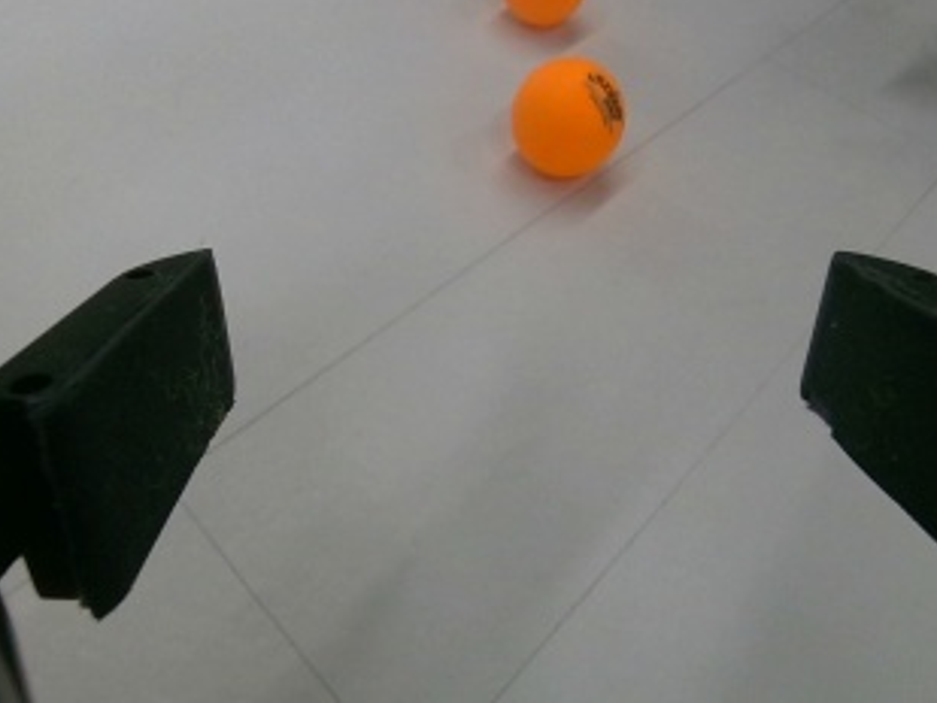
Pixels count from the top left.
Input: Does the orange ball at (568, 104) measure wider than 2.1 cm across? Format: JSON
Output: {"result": true}
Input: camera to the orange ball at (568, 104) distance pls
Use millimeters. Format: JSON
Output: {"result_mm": 215}
